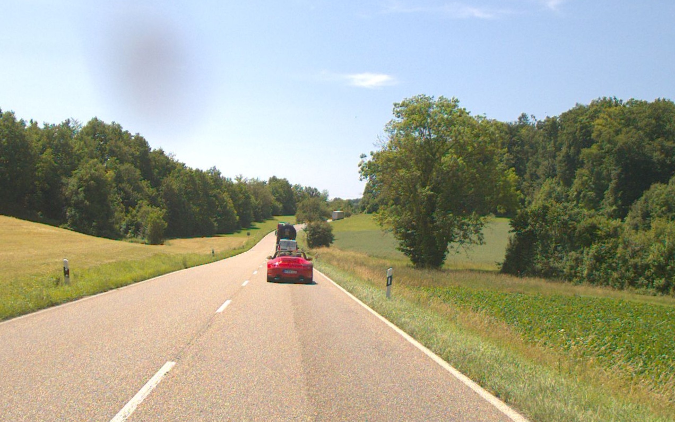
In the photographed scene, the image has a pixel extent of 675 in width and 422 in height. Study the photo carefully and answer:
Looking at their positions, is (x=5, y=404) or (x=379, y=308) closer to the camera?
(x=5, y=404)

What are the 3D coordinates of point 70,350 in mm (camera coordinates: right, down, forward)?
(-3700, 1842, 11717)

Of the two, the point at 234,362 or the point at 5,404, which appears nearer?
the point at 5,404

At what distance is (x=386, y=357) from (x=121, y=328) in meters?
5.43

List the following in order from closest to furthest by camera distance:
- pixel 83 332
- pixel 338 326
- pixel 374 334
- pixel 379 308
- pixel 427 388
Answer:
1. pixel 427 388
2. pixel 83 332
3. pixel 374 334
4. pixel 338 326
5. pixel 379 308

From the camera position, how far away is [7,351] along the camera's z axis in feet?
37.2

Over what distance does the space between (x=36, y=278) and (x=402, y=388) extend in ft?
65.1

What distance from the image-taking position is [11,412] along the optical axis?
24.4 ft

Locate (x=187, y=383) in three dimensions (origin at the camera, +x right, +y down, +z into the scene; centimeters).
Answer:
(-167, 182, 939)

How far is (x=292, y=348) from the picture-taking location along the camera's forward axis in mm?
12647

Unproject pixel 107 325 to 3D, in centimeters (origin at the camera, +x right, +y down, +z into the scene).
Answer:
(-412, 196, 1518)

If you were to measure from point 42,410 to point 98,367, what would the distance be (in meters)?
2.75

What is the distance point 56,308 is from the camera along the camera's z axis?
734 inches

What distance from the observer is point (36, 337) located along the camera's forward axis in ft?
43.2

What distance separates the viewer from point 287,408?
7.98 meters

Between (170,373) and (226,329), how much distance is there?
5.11 m

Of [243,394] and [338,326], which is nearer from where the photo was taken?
[243,394]

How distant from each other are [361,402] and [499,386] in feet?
5.56

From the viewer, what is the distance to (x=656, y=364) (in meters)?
22.2

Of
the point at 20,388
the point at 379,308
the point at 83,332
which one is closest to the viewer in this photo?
the point at 20,388

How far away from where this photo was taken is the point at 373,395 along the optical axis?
886 cm

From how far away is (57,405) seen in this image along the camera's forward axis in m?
7.81

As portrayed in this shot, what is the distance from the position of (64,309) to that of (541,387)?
12.6 metres
